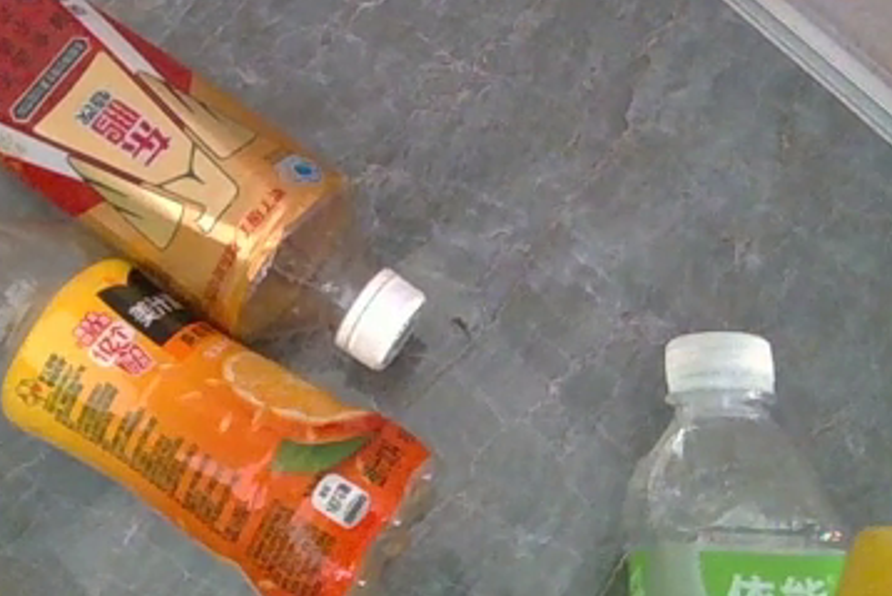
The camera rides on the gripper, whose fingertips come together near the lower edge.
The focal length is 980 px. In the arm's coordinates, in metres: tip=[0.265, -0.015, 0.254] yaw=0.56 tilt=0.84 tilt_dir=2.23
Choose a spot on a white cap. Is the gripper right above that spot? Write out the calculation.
White cap: at (382, 320)
Where the gripper would land: (433, 588)
Error right in the picture ≈ -0.012 m
Error up in the picture ≈ 0.078 m
Picture right, in the arm's axes = (cos(yaw), sin(yaw)) = (cos(0.56), sin(0.56)) = (0.847, 0.531)
Picture up, in the arm's axes = (-sin(yaw), cos(yaw)) = (-0.531, 0.847)
Move = error right * picture right + error up * picture up = -0.012 * (0.847, 0.531) + 0.078 * (-0.531, 0.847) = (-0.052, 0.060) m
Target = tip + move = (0.265, -0.015) + (-0.052, 0.060) = (0.213, 0.045) m
Length of the move = sqrt((-0.052)^2 + 0.060^2) = 0.079 m
Lined up (within 0.02 m)? 0.079 >= 0.02, so no
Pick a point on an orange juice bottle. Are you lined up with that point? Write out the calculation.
Orange juice bottle: at (205, 465)
Where the gripper would land: (433, 588)
Error right in the picture ≈ -0.062 m
Error up in the picture ≈ 0.033 m
Picture right, in the arm's axes = (cos(yaw), sin(yaw)) = (cos(0.56), sin(0.56)) = (0.847, 0.531)
Picture up, in the arm's axes = (-sin(yaw), cos(yaw)) = (-0.531, 0.847)
Move = error right * picture right + error up * picture up = -0.062 * (0.847, 0.531) + 0.033 * (-0.531, 0.847) = (-0.070, -0.005) m
Target = tip + move = (0.265, -0.015) + (-0.070, -0.005) = (0.195, -0.020) m
Length of the move = sqrt((-0.070)^2 + (-0.005)^2) = 0.070 m
Lined up (within 0.02 m)? 0.070 >= 0.02, so no
